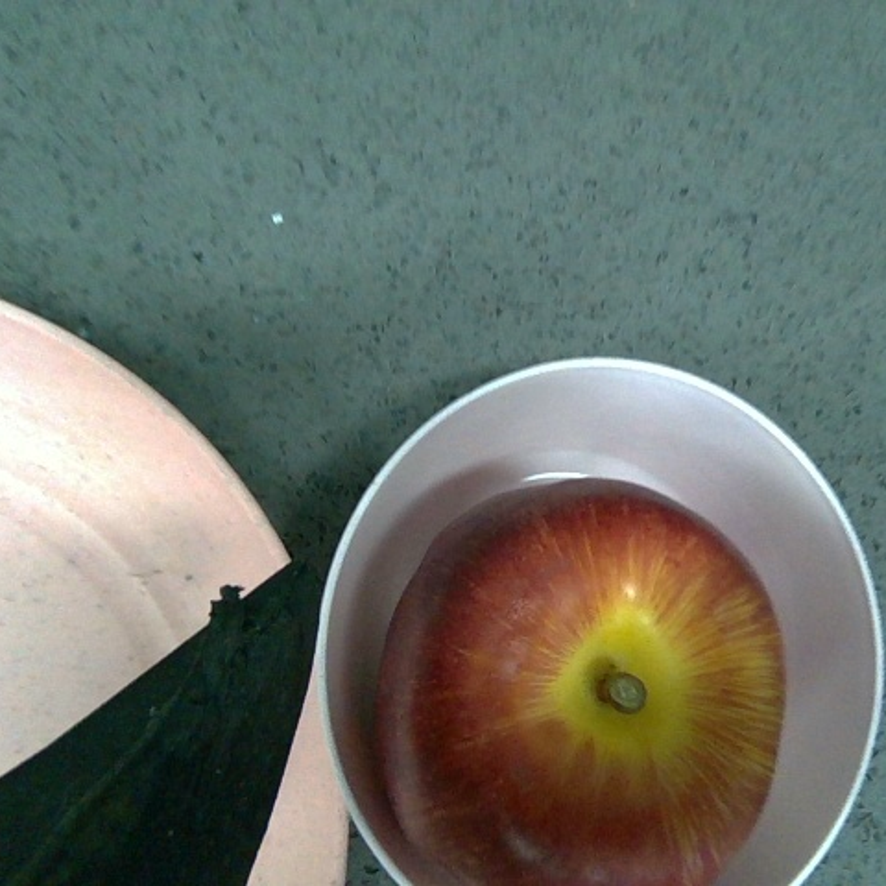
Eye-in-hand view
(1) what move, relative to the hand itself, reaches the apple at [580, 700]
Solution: 0.005 m to the left, then 0.024 m down, then 0.001 m forward.
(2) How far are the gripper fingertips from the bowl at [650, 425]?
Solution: 0.075 m.
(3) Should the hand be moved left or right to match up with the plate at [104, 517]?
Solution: Left.
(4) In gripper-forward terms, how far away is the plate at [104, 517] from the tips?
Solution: 0.053 m.
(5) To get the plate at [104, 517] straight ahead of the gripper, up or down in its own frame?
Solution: Down.
